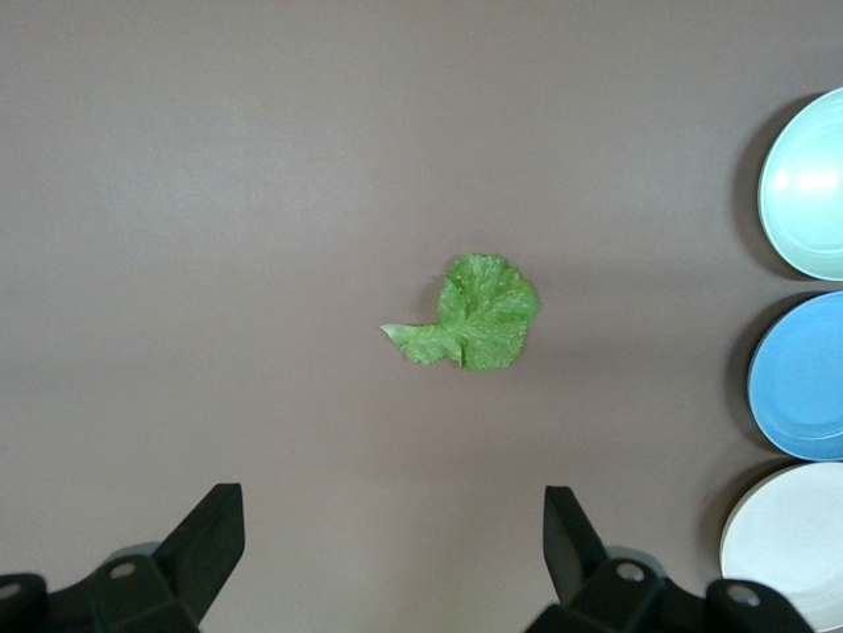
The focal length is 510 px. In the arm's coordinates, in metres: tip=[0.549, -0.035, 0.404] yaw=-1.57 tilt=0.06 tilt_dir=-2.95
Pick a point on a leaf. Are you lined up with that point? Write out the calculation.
Leaf: at (490, 306)
Going straight down, the gripper lands at: (412, 323)
Error right in the picture ≈ 0.086 m
Error up in the picture ≈ 0.018 m
Picture right, in the arm's axes = (cos(yaw), sin(yaw)) = (cos(-1.57), sin(-1.57)) = (0.001, -1.000)
Picture up, in the arm's axes = (-sin(yaw), cos(yaw)) = (1.000, 0.001)
Move = error right * picture right + error up * picture up = 0.086 * (0.001, -1.000) + 0.018 * (1.000, 0.001) = (0.018, -0.086) m
Goal = tip + move = (0.549, -0.035) + (0.018, -0.086) = (0.567, -0.121) m
Distance to move = sqrt(0.018^2 + (-0.086)^2) = 0.088 m
Lined up (within 0.02 m)? 0.088 >= 0.02, so no
